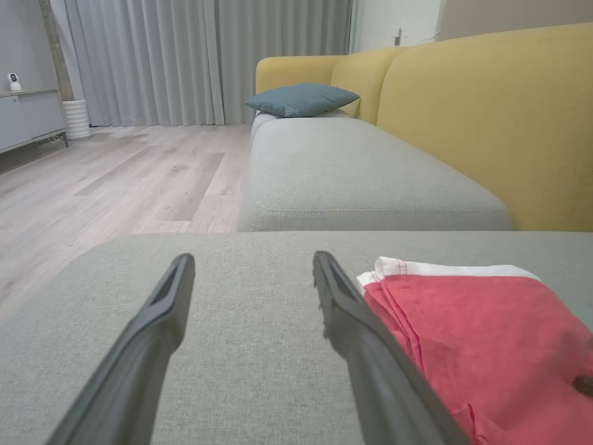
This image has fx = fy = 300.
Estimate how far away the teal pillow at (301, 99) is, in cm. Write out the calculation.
Real size ≈ 64.5 cm
Edge pixels: (246, 103), (358, 96)
Size in the image = sqrt((358 - 246)^2 + (103 - 96)^2) = 112 px
Depth = focal length * real size / size in the image = 300 * 64.5 / 112 = 172.8 cm
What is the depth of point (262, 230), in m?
0.615
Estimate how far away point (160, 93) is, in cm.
349.9
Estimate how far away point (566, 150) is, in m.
0.521
